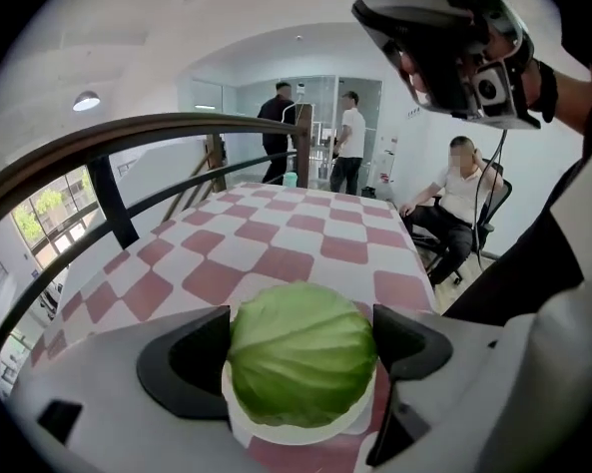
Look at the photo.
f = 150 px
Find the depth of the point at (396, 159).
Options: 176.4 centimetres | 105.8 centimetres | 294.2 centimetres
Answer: 176.4 centimetres
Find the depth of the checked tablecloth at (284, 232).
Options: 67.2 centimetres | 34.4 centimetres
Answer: 34.4 centimetres
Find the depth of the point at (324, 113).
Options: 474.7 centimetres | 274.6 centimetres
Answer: 274.6 centimetres
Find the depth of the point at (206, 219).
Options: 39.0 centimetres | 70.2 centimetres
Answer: 39.0 centimetres
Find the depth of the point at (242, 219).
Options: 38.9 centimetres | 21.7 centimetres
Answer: 38.9 centimetres
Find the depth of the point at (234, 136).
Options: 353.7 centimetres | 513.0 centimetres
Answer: 353.7 centimetres
